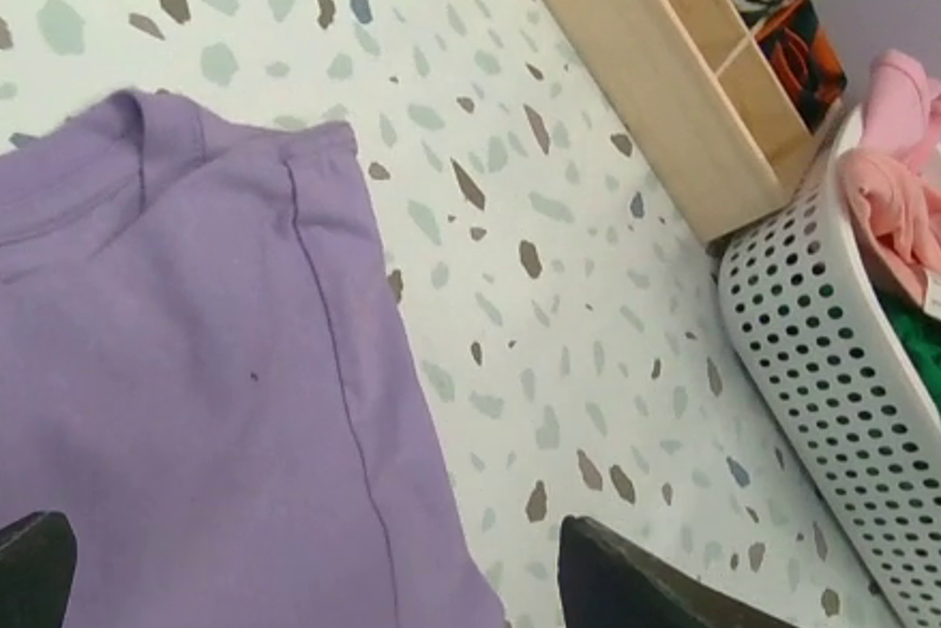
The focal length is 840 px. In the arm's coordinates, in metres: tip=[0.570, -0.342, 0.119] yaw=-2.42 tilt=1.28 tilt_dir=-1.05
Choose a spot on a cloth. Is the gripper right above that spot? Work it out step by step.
Cloth: at (918, 234)
Going straight down, the gripper lands at: (104, 598)
Offset right in the picture ≈ 0.364 m
Offset up in the picture ≈ 0.198 m
Picture right, in the arm's axes = (cos(yaw), sin(yaw)) = (cos(-2.42), sin(-2.42)) = (-0.751, -0.661)
Picture up, in the arm's axes = (-sin(yaw), cos(yaw)) = (0.661, -0.751)
Move = offset right × picture right + offset up × picture up = 0.364 × (-0.751, -0.661) + 0.198 × (0.661, -0.751) = (-0.142, -0.389) m
Goal = tip + move = (0.570, -0.342) + (-0.142, -0.389) = (0.428, -0.731) m
Distance to move = √((-0.142)² + (-0.389)²) = 0.414 m
Lined up (within 0.02 m)? 0.414 ≥ 0.02, so no
